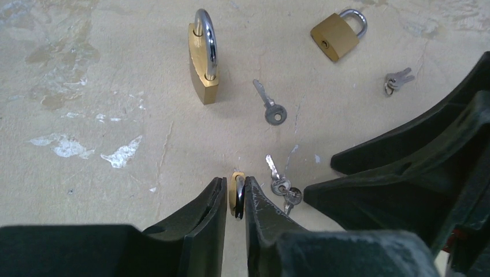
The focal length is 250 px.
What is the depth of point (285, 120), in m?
0.215
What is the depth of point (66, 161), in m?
0.176
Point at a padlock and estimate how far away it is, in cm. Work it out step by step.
Location: (334, 36)
Edge pixels: (329, 16), (353, 46)
Size in pixels = √((353 − 329)² + (46 − 16)²) = 38 px
Physical size ≈ 3.6 cm
Distance = focal length × physical size ÷ size in pixels = 250 × 3.6 ÷ 38 = 23.7 cm
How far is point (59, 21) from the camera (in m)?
0.191
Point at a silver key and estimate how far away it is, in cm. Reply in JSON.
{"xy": [395, 79], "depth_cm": 24.3}
